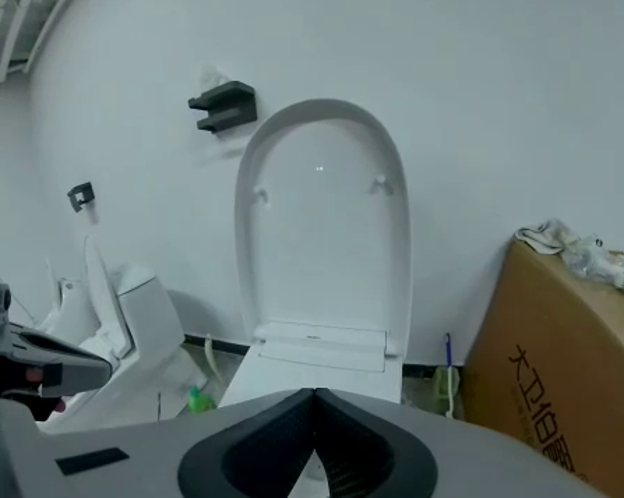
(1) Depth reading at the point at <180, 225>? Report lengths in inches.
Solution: 30.9 inches
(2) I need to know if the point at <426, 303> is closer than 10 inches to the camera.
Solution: Nope
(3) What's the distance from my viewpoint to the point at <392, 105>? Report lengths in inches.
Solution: 18.3 inches
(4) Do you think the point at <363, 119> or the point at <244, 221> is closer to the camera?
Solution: The point at <363, 119>
